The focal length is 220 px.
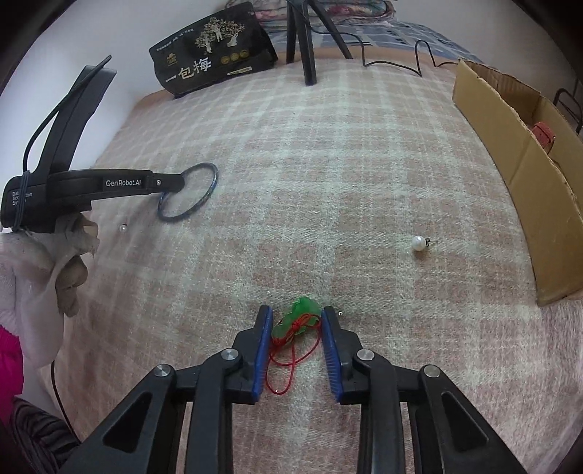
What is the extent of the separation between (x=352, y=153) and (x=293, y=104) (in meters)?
0.12

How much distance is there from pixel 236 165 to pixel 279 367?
164 millimetres

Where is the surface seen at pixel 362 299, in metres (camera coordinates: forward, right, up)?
(0.117, 0.037, -0.025)

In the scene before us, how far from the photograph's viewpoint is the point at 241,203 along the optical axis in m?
0.16

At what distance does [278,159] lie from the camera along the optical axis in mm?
176

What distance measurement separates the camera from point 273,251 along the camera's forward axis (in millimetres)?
141

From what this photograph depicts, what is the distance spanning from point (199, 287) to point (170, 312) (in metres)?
0.03

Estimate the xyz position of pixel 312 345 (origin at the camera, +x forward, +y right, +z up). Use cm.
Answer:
(11.3, 1.0, -4.9)

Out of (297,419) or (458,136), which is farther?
(458,136)

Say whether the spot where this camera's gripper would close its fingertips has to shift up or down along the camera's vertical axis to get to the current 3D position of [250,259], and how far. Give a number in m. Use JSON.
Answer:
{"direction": "up", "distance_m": 0.033}

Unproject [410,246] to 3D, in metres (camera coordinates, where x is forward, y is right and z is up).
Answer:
(0.122, 0.070, 0.004)

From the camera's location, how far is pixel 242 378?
6.5 cm

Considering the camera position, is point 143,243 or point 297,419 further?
point 143,243

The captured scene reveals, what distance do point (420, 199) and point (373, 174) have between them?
0.04m

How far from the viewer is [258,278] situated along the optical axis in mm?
135

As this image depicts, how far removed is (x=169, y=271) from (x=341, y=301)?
127mm

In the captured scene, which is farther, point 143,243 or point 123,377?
point 143,243

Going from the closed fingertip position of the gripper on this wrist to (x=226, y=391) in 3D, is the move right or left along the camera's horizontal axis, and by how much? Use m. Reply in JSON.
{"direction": "left", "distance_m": 0.022}

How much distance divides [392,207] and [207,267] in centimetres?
13.1

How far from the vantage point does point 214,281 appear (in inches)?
5.55

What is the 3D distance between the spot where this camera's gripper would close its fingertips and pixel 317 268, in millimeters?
31

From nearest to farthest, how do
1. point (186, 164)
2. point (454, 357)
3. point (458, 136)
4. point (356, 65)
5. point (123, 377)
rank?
point (454, 357) < point (123, 377) < point (458, 136) < point (186, 164) < point (356, 65)

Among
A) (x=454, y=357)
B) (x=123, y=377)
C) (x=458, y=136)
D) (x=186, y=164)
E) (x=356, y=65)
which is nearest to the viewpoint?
(x=454, y=357)

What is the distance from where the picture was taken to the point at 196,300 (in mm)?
138

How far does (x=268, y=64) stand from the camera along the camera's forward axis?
0.961 feet

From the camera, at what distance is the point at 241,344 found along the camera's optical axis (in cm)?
8.2

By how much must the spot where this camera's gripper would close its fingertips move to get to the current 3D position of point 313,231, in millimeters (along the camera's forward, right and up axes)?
(11, 12, 50)
